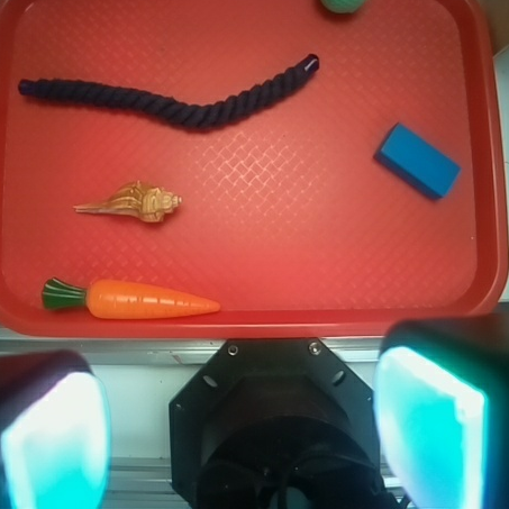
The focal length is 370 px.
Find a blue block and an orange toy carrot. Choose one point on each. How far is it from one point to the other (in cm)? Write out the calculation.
Blue block: at (417, 161), depth ≈ 28.0 cm
Orange toy carrot: at (146, 300), depth ≈ 26.5 cm
Gap in the image plane ≈ 22.8 cm
Depth gap = 28.0 − 26.5 = 1.5 cm
Total distance = √(gap in the image plane² + depth gap²) = √(22.8² + 1.5²) = 22.8 cm
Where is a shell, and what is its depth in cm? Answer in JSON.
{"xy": [135, 205], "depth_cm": 25.7}
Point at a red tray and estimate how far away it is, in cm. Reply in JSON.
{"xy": [275, 241], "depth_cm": 28.8}
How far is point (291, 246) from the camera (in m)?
0.288
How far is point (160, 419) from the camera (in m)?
0.281
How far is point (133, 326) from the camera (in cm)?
26.8
